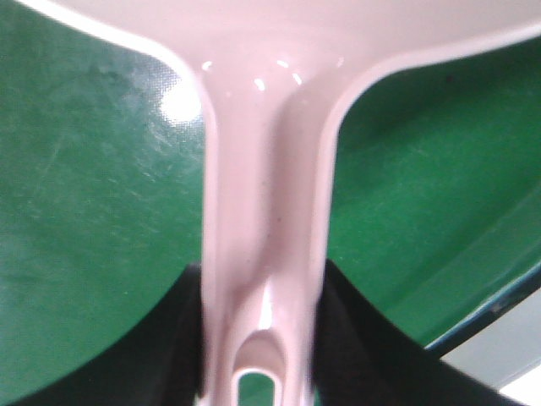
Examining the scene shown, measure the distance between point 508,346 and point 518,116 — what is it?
0.363ft

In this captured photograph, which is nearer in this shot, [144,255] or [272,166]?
[272,166]

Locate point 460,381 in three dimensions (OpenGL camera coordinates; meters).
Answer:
(0.031, -0.031, -0.066)

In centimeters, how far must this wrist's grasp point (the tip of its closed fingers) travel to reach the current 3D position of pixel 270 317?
2.0

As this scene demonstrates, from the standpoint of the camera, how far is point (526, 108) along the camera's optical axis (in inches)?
6.52

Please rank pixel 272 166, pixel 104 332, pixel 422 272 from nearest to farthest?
pixel 272 166
pixel 422 272
pixel 104 332

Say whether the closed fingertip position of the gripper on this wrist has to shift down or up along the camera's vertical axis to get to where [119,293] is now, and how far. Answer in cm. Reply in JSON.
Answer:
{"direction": "down", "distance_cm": 3.4}

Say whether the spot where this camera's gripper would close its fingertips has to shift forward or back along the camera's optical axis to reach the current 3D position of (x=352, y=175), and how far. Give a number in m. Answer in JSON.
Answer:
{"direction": "forward", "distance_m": 0.071}

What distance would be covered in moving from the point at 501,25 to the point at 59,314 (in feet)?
0.927

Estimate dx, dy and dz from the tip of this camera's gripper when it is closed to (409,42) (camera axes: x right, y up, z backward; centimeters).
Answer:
(4.6, 7.4, -1.0)

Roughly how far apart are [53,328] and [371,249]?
0.215 meters

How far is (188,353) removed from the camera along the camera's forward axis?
7.2 cm

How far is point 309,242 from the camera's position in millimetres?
102

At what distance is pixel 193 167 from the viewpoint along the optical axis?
19.6cm

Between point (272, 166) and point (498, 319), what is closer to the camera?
point (272, 166)

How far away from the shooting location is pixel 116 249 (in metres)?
0.230

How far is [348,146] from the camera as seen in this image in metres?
0.184

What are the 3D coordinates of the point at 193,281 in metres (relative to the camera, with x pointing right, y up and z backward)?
(-0.016, -0.023, -0.100)

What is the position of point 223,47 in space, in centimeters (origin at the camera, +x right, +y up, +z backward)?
(-1.0, 3.9, -11.9)

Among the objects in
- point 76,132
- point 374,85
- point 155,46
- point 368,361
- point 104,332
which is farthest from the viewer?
point 104,332

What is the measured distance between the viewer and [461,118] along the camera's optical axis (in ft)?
0.564

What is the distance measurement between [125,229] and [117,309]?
2.64 inches

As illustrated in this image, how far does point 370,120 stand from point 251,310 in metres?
0.115

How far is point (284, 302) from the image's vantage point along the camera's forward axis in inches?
3.59

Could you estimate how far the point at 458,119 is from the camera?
0.172m

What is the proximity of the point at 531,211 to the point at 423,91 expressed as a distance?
0.079 metres

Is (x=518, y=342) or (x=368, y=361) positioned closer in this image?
(x=368, y=361)
